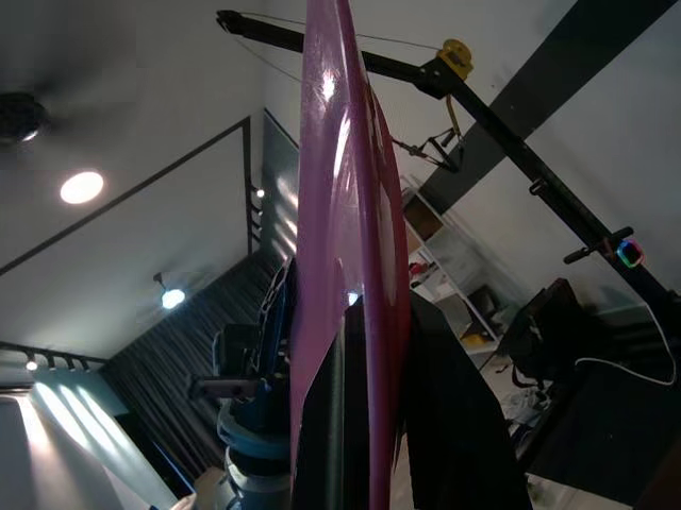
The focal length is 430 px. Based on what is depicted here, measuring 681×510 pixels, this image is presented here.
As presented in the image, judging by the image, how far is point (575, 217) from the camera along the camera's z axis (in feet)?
3.343

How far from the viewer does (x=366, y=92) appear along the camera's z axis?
81mm

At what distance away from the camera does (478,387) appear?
0.072m

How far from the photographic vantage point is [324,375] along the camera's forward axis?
0.246ft

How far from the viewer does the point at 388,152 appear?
9.2 cm
